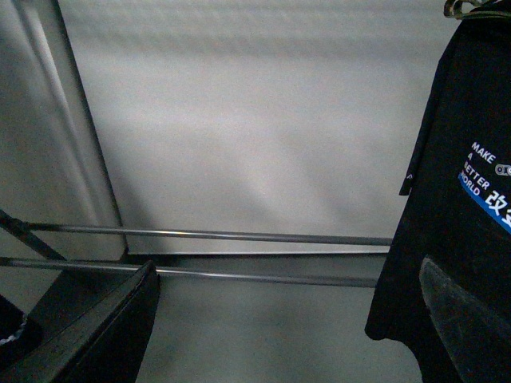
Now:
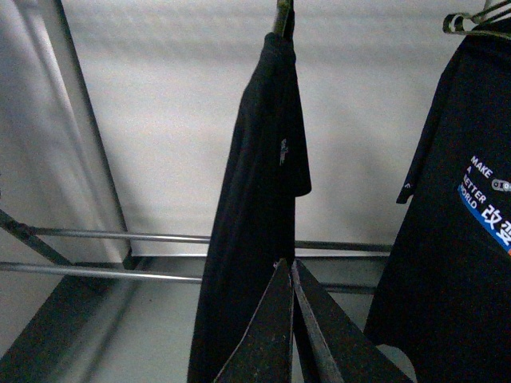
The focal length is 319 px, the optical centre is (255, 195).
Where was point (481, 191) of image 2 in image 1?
[483, 178]
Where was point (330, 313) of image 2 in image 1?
on the gripper
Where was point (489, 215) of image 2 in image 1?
[493, 201]
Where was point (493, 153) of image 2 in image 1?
[496, 138]
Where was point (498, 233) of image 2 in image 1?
[504, 219]
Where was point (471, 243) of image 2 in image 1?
[474, 230]
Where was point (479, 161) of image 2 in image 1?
[481, 147]
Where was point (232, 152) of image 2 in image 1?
moved
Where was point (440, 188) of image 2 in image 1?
[441, 176]
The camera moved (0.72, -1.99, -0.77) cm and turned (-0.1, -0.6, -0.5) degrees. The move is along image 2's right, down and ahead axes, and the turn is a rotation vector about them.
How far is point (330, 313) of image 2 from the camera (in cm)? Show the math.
In image 1: it moves with the camera, so can't triangulate
Depth ≈ 7.4 cm
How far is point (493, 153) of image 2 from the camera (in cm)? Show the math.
In image 1: (496, 138)
Lens distortion: small
Corrected for the turn = (496, 138) rotated by (0.1, 0.6, 0.5) degrees = (502, 139)
Shift in y = 139 - 153 = -14 px
Pixels from centre = 139 - 195 = -56 px
Depth = (focal length · move down - pixels from centre · move ahead) / shift = (319 · (-1.99) - (-56) · (-0.77)) / (-14) = (-634.81 - 43.12) / (-14) = -677.93 / (-14) = 48.4 cm
